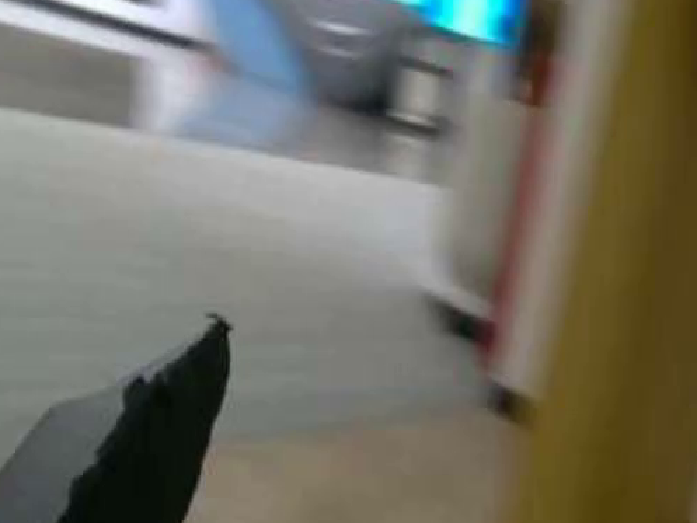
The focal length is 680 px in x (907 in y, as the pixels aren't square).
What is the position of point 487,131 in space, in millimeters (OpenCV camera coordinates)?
(384, -267, 1856)

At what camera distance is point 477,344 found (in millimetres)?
1932

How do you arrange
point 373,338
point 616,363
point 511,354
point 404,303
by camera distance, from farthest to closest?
point 404,303 > point 373,338 > point 511,354 > point 616,363

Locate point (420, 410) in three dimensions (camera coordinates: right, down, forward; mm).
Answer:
(159, 244, 1469)

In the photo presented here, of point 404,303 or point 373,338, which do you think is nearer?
point 373,338

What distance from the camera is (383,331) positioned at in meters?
1.836

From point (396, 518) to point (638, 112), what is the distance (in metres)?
0.707

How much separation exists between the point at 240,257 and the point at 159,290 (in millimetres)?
407

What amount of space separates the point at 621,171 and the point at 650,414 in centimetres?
24.2

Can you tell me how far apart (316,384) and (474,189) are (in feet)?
2.333

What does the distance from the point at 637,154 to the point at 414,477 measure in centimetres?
76.4

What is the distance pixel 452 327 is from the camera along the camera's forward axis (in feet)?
6.682

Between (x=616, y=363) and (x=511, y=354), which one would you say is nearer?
(x=616, y=363)

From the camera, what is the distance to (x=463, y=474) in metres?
1.262

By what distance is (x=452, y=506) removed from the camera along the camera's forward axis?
1.156 metres

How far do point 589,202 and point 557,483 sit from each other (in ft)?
0.673

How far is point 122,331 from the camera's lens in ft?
4.519

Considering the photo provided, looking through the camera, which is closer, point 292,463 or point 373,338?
point 292,463

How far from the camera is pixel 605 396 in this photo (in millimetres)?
622

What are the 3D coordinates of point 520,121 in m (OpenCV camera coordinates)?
(0.458, -0.278, 1.781)

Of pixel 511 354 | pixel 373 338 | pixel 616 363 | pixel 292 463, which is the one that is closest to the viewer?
pixel 616 363

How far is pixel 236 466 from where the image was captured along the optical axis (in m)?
1.113

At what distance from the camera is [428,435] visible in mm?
1371
